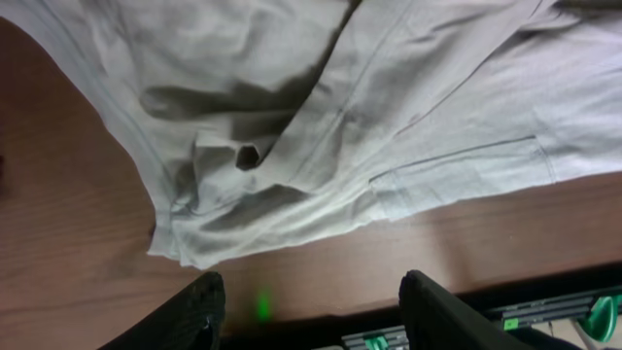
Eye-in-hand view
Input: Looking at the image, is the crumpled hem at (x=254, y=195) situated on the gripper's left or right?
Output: Relative to the end effector, the crumpled hem at (x=254, y=195) falls on the left.
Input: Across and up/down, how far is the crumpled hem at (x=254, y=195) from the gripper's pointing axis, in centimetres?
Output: To line the gripper up with the crumpled hem at (x=254, y=195) in its own frame, it should move 3.9 cm left and 3.3 cm down.
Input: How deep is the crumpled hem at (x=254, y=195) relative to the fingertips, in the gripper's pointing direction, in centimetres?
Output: The axial distance from the jaws to the crumpled hem at (x=254, y=195) is 11.3 cm.
